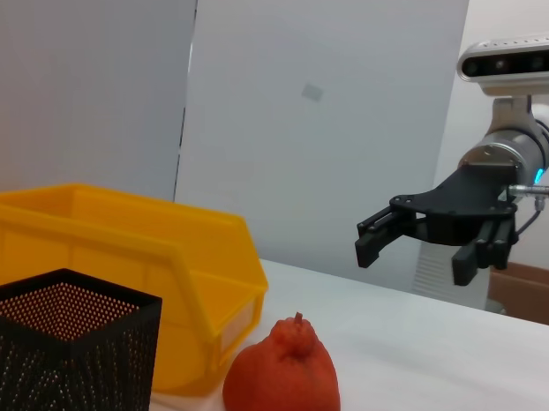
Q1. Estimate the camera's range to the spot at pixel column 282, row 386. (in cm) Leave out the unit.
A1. 35.0

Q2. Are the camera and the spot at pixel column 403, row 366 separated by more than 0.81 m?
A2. No

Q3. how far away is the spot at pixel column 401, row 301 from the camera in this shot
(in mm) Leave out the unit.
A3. 723

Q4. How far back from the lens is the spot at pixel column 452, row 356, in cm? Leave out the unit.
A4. 56.8

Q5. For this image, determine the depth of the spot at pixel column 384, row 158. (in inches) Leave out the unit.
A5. 32.7

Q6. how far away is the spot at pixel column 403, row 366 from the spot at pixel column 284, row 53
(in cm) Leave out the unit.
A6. 50.4

